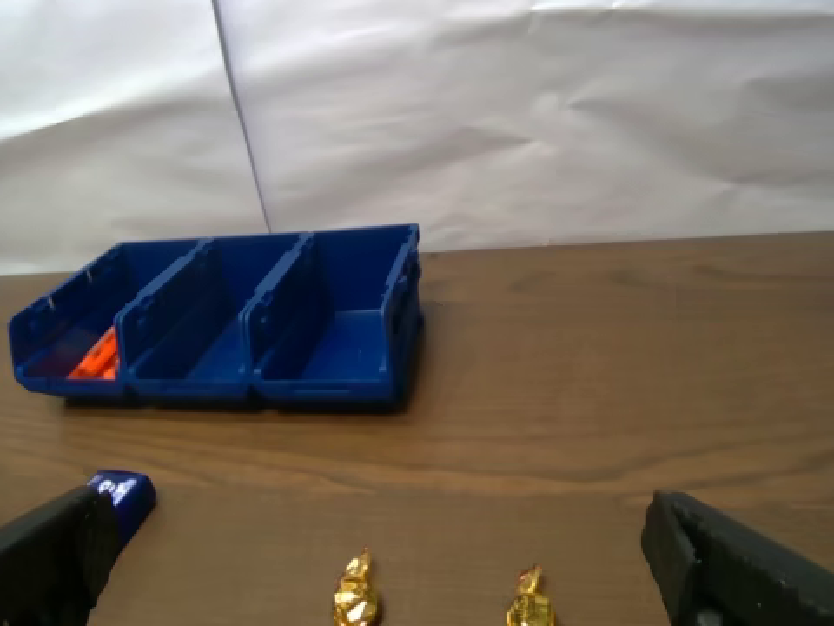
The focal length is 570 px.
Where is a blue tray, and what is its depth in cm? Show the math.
Location: (275, 319)
Edges: (11, 337), (421, 314)
Size in the image = √((421 - 11)² + (337 - 314)²) = 411 px
Physical size ≈ 31.6 cm
Depth = focal length · physical size / size in the image = 570 · 31.6 / 411 = 43.8 cm
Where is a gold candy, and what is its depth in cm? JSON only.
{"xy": [357, 597], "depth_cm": 26.7}
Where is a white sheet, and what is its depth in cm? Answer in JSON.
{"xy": [39, 141], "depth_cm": 65.1}
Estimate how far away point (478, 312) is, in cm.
50.2
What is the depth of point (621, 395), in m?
0.378
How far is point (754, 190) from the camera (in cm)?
53.4
